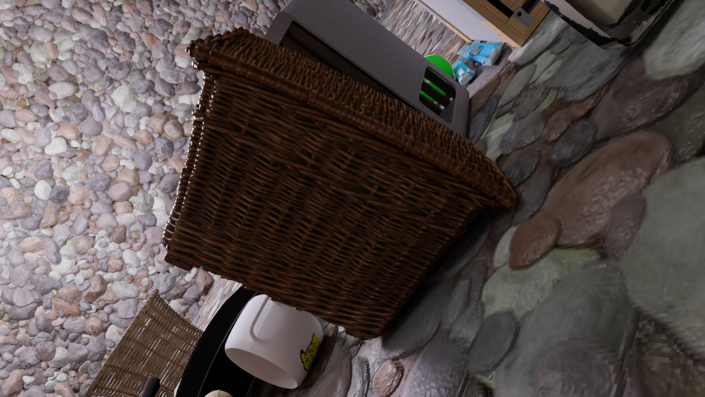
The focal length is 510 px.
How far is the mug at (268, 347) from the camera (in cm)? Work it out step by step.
Edge pixels: (234, 324), (313, 359)
True span: about 9.4 cm
Apparent span = sqrt((313 - 234)^2 + (359 - 324)^2) = 86 px
Distance = focal length * true span / apparent span = 510 * 9.4 / 86 = 55.7 cm
